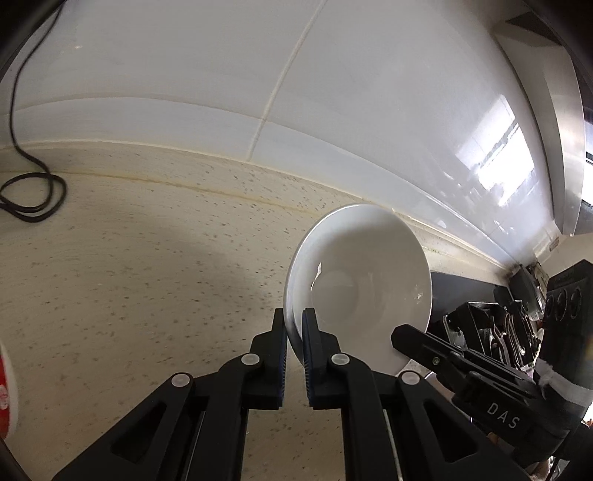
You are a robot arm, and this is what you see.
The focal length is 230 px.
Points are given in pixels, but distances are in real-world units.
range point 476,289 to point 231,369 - 54 cm
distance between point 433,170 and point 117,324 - 43 cm
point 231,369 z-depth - 7 cm
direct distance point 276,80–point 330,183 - 15 cm
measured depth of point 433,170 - 29 cm
